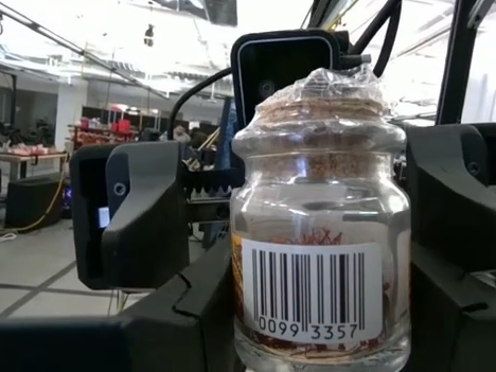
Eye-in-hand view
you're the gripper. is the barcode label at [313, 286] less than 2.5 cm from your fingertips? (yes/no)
No
